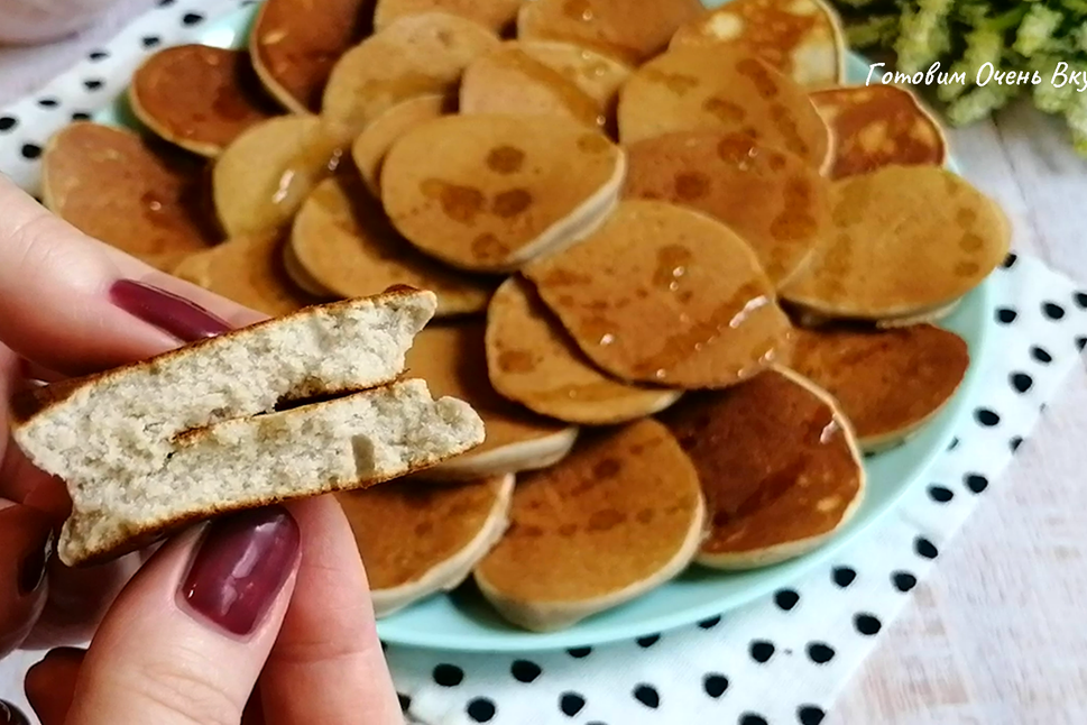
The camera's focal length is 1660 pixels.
(1) Tell me the distance from the viewpoint to the round pancake at pixel (664, 300). Reply in plain English.
Solution: From the lens, the round pancake at pixel (664, 300) is about 40.8 centimeters away.
(2) Give me the range from the camera to the spot at pixel (807, 361). Reply in plain English.
Solution: The scene depth at the spot at pixel (807, 361) is 41.8 centimeters.
(3) From the camera, how far is the spot at pixel (240, 446)? Reply in plain English.
Solution: The scene depth at the spot at pixel (240, 446) is 28.9 centimeters.
(4) Tell me the distance between the round pancake at pixel (664, 300) and the spot at pixel (593, 70). Reply in plain English.
Solution: The round pancake at pixel (664, 300) and the spot at pixel (593, 70) are 8.6 centimeters apart.
(5) Next, the distance between the spot at pixel (807, 361) and the spot at pixel (291, 278). Reply in plain English.
Solution: The spot at pixel (807, 361) and the spot at pixel (291, 278) are 13.3 centimeters apart.
(6) i need the depth for the spot at pixel (291, 278)
Reply in plain English.
Solution: The scene depth at the spot at pixel (291, 278) is 42.2 centimeters.
(7) Quick sanity check: the spot at pixel (593, 70) more than 80 centimeters out from the camera? True or false?
Solution: False
